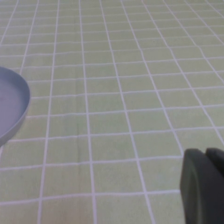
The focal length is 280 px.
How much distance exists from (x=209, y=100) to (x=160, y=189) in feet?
0.52

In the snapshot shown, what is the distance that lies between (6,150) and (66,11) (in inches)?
14.91

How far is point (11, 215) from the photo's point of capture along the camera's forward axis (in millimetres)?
252

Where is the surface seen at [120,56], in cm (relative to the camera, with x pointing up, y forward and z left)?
(8.9, 46.0, -1.3)

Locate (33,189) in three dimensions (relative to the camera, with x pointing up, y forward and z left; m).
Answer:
(-0.076, 0.273, 0.077)

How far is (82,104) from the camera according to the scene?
37.1cm

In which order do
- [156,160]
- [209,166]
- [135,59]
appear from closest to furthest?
[209,166]
[156,160]
[135,59]

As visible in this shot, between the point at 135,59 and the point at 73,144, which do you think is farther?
the point at 135,59

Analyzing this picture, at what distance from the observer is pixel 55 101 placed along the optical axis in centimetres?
37.5

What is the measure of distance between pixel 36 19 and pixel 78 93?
0.846ft

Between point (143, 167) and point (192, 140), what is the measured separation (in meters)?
0.07

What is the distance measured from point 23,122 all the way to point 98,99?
10.2 cm

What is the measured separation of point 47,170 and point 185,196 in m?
0.20

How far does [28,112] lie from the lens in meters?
0.36

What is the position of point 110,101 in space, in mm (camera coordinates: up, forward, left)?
(15, 376, 2)

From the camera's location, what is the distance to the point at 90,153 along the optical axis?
0.31 m

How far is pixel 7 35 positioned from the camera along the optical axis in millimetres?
514

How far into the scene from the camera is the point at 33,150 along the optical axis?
31.0 centimetres

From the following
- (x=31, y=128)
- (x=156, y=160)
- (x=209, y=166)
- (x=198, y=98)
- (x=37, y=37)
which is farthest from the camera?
(x=37, y=37)

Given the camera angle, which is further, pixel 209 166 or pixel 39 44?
pixel 39 44

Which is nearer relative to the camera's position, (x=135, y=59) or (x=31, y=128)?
(x=31, y=128)

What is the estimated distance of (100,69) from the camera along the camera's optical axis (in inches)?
17.05

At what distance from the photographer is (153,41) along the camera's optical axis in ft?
1.63
